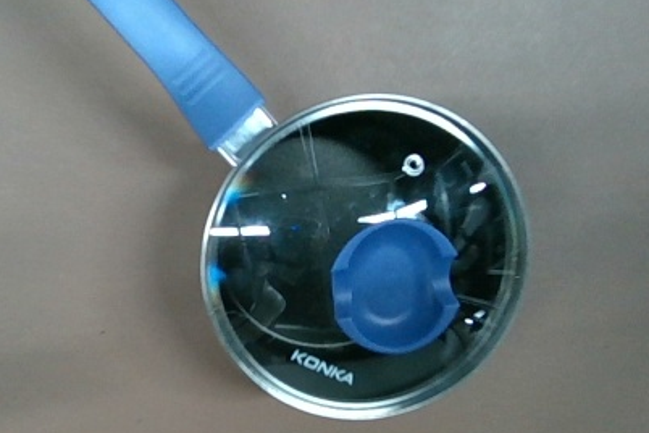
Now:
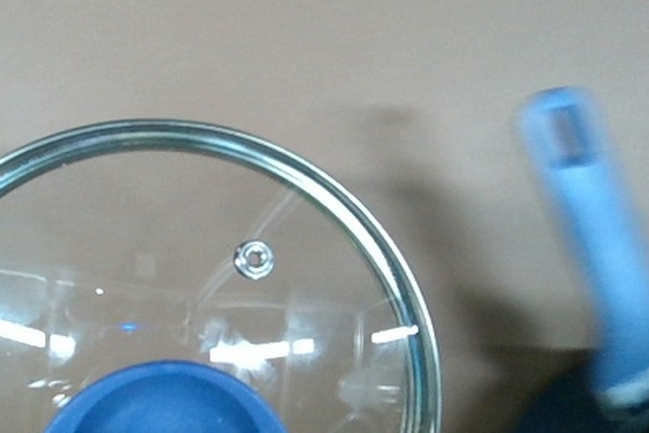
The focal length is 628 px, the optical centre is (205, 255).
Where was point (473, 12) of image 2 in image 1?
out of view
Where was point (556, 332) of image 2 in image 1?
hidden
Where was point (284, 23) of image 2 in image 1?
out of view
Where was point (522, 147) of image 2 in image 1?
out of view
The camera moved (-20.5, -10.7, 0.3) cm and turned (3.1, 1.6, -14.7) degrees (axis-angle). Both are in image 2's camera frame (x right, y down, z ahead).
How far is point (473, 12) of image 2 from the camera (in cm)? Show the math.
In image 1: out of view, so can't triangulate
Estimated depth ≈ 36.8 cm
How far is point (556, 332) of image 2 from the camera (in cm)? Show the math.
In image 1: hidden, so can't triangulate
Estimated depth ≈ 39.5 cm
